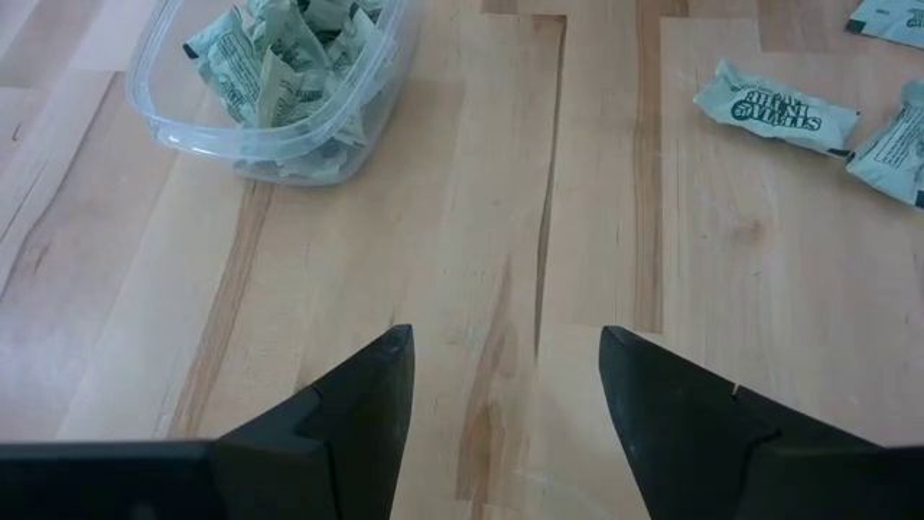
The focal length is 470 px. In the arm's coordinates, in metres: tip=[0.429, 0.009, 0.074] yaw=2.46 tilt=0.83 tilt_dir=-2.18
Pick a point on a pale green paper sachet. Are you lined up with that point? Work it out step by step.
Pale green paper sachet: at (776, 111)
Spot straight below the gripper: (509, 398)
Gap right in the picture ≈ 0.113 m
Gap up in the picture ≈ 0.108 m
Picture right, in the arm's axes = (cos(yaw), sin(yaw)) = (cos(2.46), sin(2.46)) = (-0.777, 0.630)
Picture up, in the arm's axes = (-sin(yaw), cos(yaw)) = (-0.630, -0.777)
Move = gap right × picture right + gap up × picture up = 0.113 × (-0.777, 0.630) + 0.108 × (-0.630, -0.777) = (-0.156, -0.013) m
New position = tip + move = (0.429, 0.009) + (-0.156, -0.013) = (0.273, -0.004) m
Distance to move = √((-0.156)² + (-0.013)²) = 0.157 m
Lined up (within 0.02 m)? 0.157 ≥ 0.02, so no
